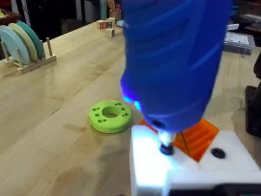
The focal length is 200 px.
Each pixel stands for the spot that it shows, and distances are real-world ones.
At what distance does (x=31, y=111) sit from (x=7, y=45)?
25.2 cm

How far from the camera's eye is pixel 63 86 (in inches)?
20.09

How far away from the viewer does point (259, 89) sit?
1.464 ft

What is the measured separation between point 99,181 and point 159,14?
0.913ft

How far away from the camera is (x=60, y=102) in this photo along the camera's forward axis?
1.490 feet

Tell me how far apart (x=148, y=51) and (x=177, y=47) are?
0.048ft

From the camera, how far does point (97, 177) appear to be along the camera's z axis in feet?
1.013

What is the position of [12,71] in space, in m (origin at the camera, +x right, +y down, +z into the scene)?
(-0.339, -0.077, 0.559)

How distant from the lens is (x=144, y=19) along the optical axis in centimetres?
9.3

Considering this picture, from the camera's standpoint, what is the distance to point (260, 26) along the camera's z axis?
1.409m

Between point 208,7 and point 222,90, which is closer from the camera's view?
point 208,7

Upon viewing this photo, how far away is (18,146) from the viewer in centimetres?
34.4

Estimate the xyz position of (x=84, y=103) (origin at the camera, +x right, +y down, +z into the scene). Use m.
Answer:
(-0.109, 0.012, 0.461)

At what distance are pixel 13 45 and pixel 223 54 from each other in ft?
2.312

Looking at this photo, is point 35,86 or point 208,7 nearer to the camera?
point 208,7

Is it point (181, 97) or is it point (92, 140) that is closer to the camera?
point (181, 97)

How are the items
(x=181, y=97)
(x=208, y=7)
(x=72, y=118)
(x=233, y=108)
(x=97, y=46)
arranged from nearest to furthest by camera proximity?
(x=208, y=7), (x=181, y=97), (x=72, y=118), (x=233, y=108), (x=97, y=46)

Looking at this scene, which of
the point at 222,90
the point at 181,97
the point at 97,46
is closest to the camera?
the point at 181,97

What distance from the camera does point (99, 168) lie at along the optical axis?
32.2 centimetres

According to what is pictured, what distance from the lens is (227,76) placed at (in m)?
0.620

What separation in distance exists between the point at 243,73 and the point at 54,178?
618 mm

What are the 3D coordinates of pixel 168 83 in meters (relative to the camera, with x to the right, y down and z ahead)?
(0.020, -0.008, 0.104)

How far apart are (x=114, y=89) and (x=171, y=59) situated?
0.423 metres
